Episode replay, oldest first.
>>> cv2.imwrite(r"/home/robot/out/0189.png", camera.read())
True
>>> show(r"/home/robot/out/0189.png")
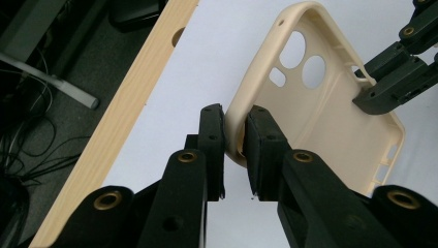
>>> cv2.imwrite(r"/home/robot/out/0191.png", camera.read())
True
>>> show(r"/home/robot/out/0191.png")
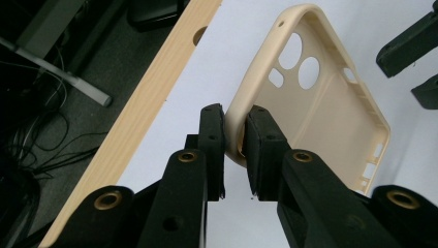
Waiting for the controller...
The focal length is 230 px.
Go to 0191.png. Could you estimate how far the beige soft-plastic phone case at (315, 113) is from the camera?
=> 6.6 inches.
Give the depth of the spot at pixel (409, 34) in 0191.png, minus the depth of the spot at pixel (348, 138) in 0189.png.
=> -1.1 inches.
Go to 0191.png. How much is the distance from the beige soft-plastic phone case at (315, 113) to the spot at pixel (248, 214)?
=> 6.7 inches.
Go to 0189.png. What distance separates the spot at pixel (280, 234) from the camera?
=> 10.1 inches.
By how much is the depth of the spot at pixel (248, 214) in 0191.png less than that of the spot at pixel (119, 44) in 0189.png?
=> 44.2 inches.
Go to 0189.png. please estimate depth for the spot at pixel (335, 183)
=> 2.4 inches.
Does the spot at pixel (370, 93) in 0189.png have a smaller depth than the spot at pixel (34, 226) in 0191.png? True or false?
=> True.
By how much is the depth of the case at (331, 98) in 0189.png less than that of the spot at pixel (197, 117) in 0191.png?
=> 7.5 inches.
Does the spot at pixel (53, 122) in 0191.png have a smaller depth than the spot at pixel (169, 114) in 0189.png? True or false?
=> False.
